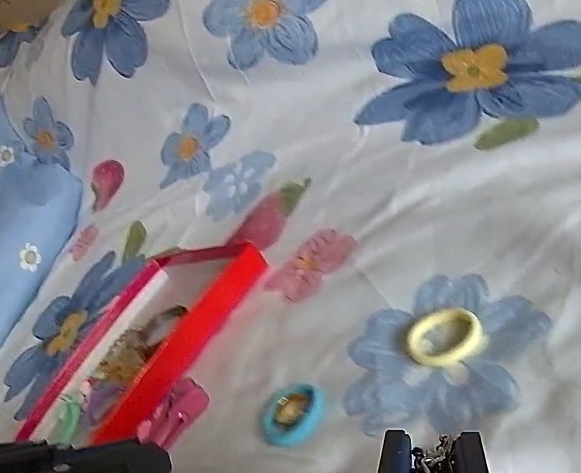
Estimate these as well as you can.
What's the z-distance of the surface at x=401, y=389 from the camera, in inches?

8.9 in

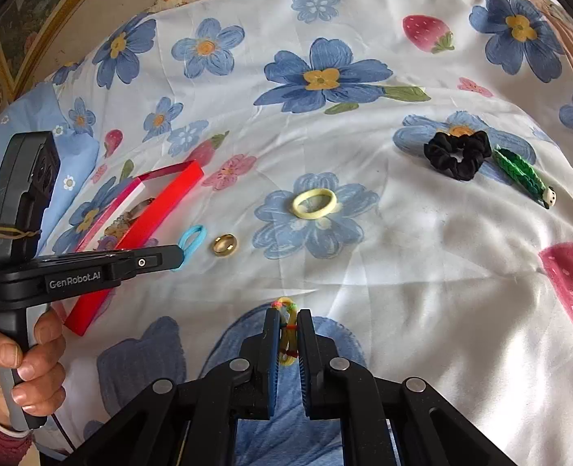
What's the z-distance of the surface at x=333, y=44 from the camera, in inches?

17.1 in

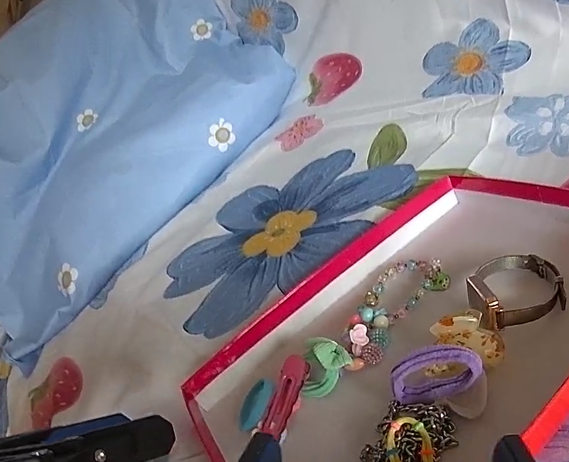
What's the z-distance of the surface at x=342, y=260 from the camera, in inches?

13.2 in

